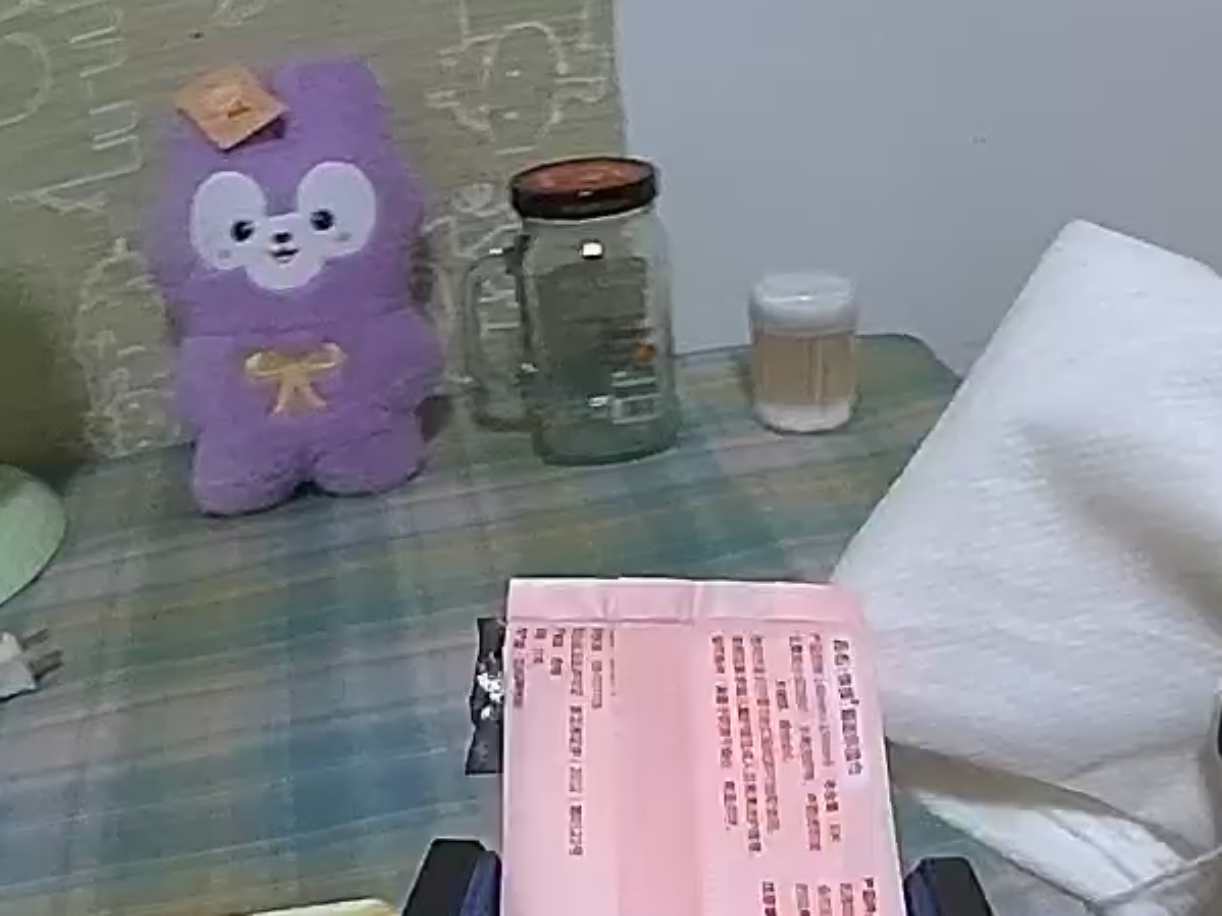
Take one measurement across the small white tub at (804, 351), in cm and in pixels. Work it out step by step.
True size ≈ 8.2 cm
Edge pixels: (803, 272), (803, 433)
Apparent size = 433 - 272 = 161 px
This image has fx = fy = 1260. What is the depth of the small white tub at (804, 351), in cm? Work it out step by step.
Depth = focal length × true size / apparent size = 1260 × 8.2 / 161 = 64.2 cm
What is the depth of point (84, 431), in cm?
65.3
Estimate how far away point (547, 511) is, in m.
0.582
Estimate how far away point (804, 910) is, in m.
0.112
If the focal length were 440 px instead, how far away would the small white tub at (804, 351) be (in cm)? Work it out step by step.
Depth = focal length × true size / apparent size = 440 × 8.2 / 161 = 22.4 cm
